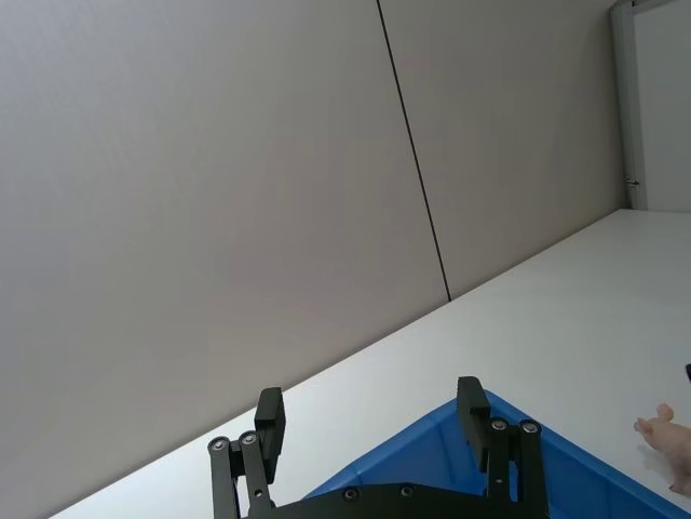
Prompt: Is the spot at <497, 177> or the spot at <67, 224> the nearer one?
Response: spot at <67, 224>

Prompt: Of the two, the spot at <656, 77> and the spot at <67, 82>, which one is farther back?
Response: spot at <656, 77>

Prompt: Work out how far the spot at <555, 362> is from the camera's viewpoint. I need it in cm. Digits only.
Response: 45.7

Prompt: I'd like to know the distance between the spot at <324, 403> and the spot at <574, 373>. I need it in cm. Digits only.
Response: 27.5

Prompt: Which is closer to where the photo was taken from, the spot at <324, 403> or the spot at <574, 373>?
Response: spot at <574, 373>

